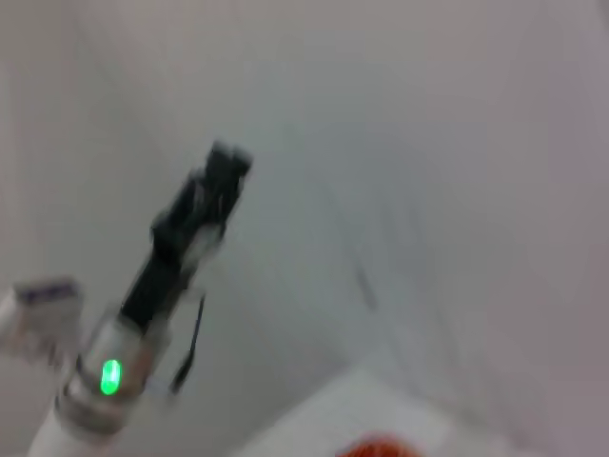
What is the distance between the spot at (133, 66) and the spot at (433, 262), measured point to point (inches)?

Estimated: 24.0 inches.

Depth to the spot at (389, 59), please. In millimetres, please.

Maybe 580 millimetres.

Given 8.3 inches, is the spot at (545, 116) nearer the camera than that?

no

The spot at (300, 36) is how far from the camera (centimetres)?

67.2 centimetres from the camera.

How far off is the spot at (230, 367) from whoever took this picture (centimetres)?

Depth: 98.2 centimetres.

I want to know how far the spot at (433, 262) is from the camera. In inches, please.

25.5 inches from the camera.

